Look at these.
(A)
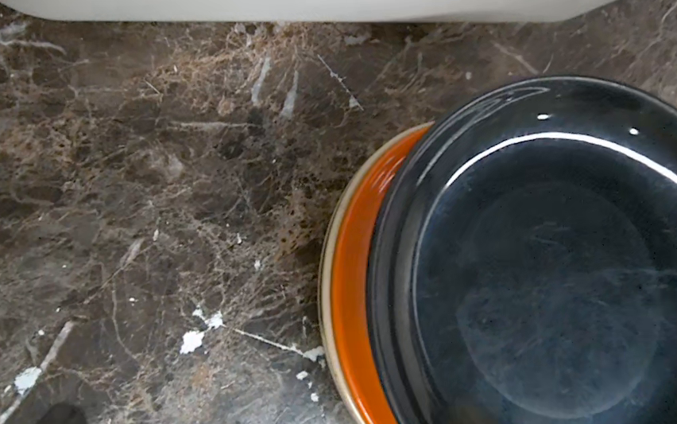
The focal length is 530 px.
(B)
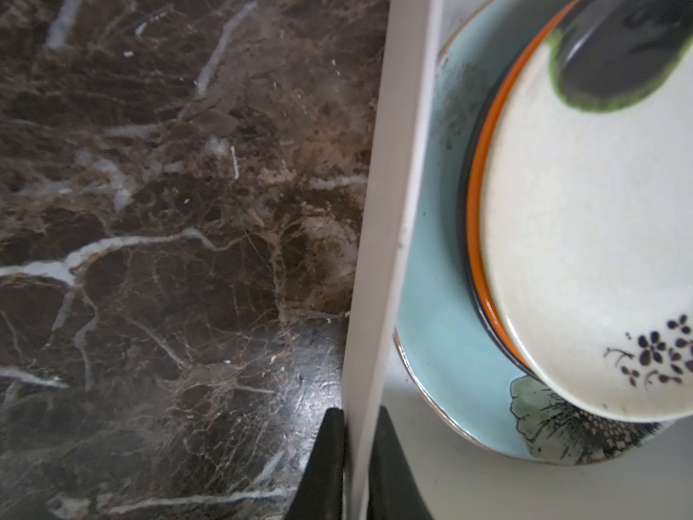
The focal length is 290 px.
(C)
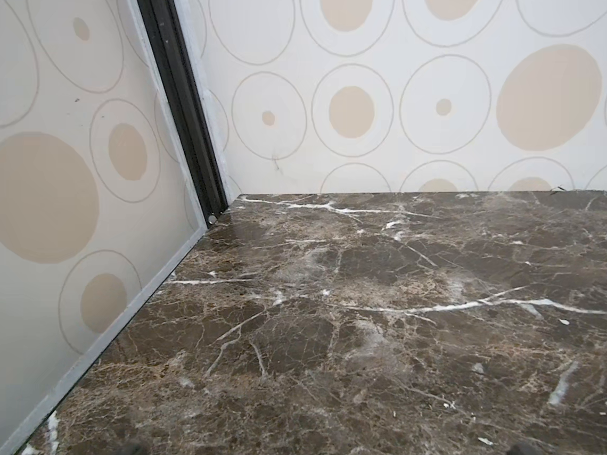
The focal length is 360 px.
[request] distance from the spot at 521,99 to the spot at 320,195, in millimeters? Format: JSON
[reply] {"answer_mm": 261}
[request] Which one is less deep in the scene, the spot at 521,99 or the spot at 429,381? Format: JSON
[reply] {"answer": "spot at 429,381"}
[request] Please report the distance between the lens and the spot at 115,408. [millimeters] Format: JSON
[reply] {"answer_mm": 249}
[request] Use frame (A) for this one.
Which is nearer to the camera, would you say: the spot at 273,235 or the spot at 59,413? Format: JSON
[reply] {"answer": "spot at 59,413"}
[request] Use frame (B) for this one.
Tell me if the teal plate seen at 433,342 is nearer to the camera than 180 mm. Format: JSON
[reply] {"answer": true}
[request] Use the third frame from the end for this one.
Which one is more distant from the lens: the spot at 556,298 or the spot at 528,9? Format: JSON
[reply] {"answer": "spot at 528,9"}
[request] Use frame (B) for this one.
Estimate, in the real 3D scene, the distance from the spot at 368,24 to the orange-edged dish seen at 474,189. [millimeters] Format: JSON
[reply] {"answer_mm": 82}
